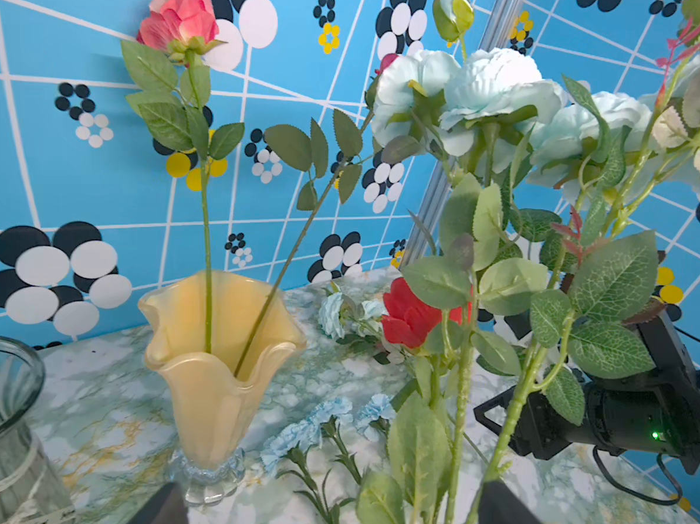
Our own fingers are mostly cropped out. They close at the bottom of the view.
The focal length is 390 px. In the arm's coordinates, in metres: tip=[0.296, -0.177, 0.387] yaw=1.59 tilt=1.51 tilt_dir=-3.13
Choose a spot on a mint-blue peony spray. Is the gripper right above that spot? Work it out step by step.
Mint-blue peony spray: pixel (492, 94)
Spot straight below the gripper: below the picture
Error right in the picture: about 0.079 m
Error up in the picture: about 0.192 m
Picture right, in the arm's axes = (cos(yaw), sin(yaw)) = (cos(1.59), sin(1.59)) = (-0.019, 1.000)
Picture up, in the arm's axes = (-sin(yaw), cos(yaw)) = (-1.000, -0.019)
Move = error right * picture right + error up * picture up = 0.079 * (-0.019, 1.000) + 0.192 * (-1.000, -0.019) = (-0.194, 0.075) m
Goal = tip + move = (0.296, -0.177) + (-0.194, 0.075) = (0.102, -0.102) m
Length of the move = sqrt((-0.194)^2 + 0.075^2) = 0.208 m
Lined up (within 0.02 m)? 0.208 >= 0.02, so no
